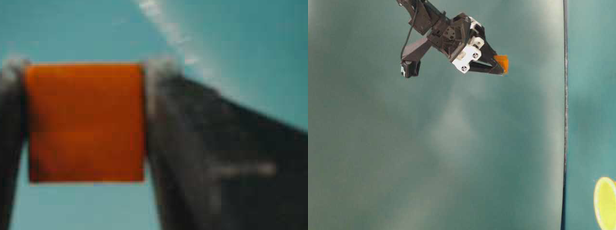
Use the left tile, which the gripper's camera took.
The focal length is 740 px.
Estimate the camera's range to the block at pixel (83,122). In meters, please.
0.150 meters.
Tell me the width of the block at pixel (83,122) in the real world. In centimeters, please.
2.3 centimeters.
